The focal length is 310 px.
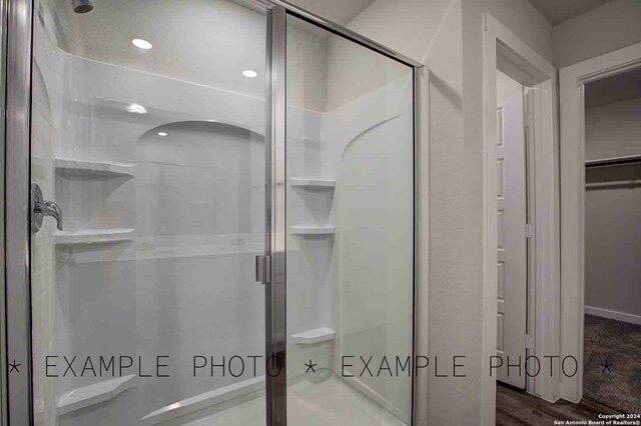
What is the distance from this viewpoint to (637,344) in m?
2.89

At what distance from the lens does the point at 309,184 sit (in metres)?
1.59

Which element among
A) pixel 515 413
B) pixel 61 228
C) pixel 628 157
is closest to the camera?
pixel 61 228

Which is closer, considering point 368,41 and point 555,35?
point 368,41

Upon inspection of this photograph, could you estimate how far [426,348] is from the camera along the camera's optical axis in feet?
5.43

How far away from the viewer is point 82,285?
135cm

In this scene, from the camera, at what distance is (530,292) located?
2.06m

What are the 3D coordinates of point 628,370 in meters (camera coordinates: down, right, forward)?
(1.21, 2.36, 2.36)

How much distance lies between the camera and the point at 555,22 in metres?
2.09

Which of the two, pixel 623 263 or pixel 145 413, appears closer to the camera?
pixel 145 413

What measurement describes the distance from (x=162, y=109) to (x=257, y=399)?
1.46 meters

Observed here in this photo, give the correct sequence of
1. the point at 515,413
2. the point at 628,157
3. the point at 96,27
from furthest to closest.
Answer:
the point at 628,157
the point at 515,413
the point at 96,27

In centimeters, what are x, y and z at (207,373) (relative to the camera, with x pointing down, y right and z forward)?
(87, -61, 166)

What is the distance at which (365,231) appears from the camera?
5.70 ft

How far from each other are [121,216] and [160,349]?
70 centimetres

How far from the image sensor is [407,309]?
1.70 m

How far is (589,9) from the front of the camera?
1.95 metres

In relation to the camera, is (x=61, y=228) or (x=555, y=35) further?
(x=555, y=35)

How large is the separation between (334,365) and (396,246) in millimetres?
731

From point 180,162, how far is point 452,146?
1348mm

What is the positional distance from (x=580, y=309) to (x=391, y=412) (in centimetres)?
143

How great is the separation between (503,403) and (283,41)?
8.14 feet

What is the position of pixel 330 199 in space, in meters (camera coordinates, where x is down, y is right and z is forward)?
(-0.07, 0.05, 1.68)
